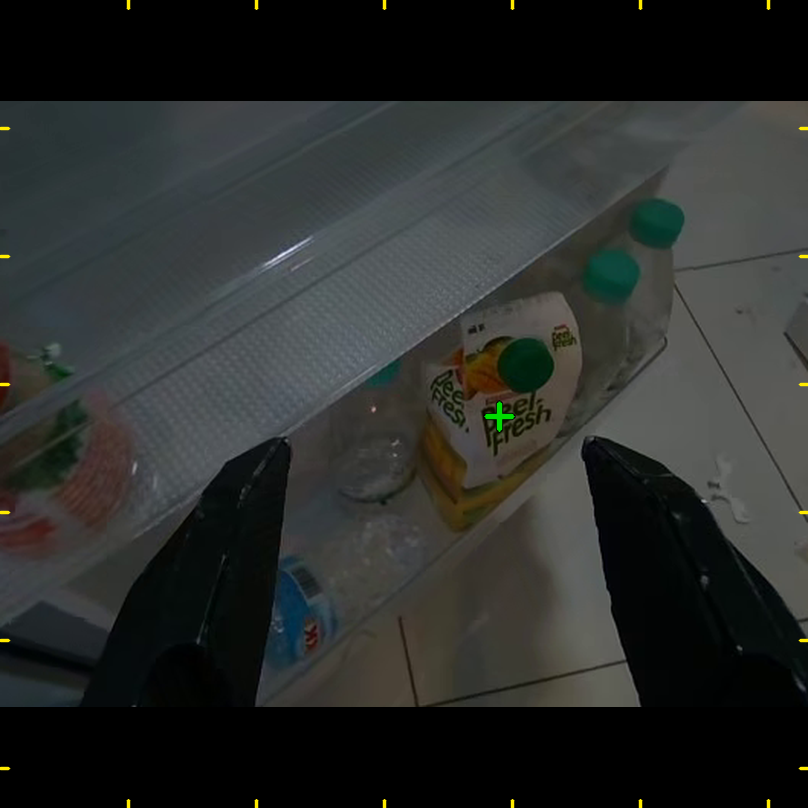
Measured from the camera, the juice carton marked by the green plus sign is 31.6cm away.
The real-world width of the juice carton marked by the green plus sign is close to 7.4cm.
